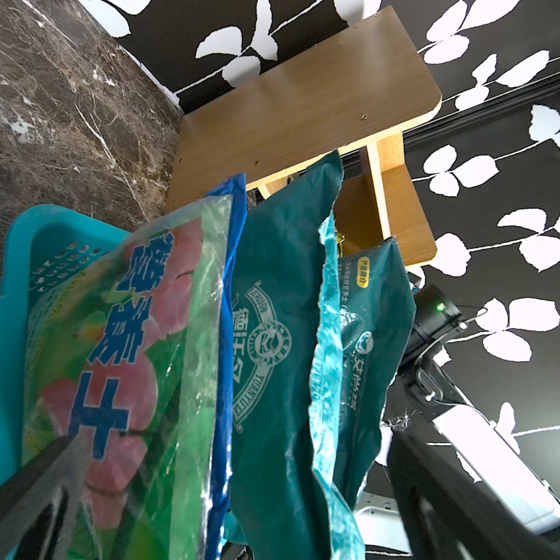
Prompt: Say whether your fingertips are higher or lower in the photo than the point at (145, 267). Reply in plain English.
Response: The fingertips are lower in the photo.

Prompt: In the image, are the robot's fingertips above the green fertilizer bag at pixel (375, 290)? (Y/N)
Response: N.

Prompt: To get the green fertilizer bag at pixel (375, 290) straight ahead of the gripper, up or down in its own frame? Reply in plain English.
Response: To aim directly at the green fertilizer bag at pixel (375, 290), the end effector must shift, in its own frame, down.

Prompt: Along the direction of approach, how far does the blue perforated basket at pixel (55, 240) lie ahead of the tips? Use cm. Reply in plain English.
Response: In the gripper's forward direction, the gap from the tips to the blue perforated basket at pixel (55, 240) measures 14.0cm.

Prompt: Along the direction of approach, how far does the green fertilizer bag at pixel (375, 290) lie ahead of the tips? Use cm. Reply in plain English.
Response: In the gripper's forward direction, the gap from the tips to the green fertilizer bag at pixel (375, 290) measures 15.1cm.

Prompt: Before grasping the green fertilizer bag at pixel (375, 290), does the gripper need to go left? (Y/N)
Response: N

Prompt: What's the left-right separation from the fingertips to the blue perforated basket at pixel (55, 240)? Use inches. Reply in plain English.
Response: The side-to-side move that centers the gripper on the blue perforated basket at pixel (55, 240) is 4.9in to the left.

